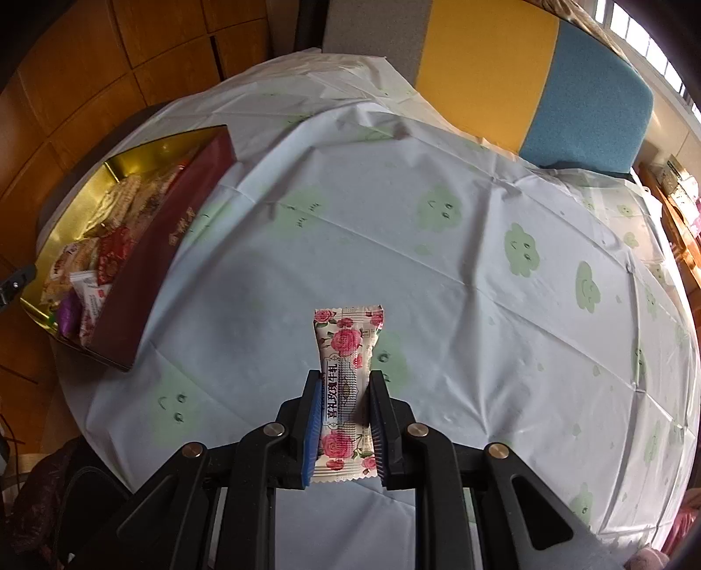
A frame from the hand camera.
Of the two, the tin @ (132,316) and point (320,222), the farther is point (320,222).
The desk @ (482,263) is at a depth of 213 millimeters.
The depth of point (196,334) is 183 millimeters.
The rose-printed candy @ (348,351) lies at roughly 117 millimeters from the camera.
Point (496,434) lies at a distance from the rose-printed candy @ (348,351) of about 134 millimeters.
The distance from the camera to point (417,364) is 178 millimeters.
The direct distance between the tin @ (132,316) and the desk @ (482,263) works out to 298 millimeters.
The segment joining point (128,424) and point (218,357) has a length of 107 millimeters.
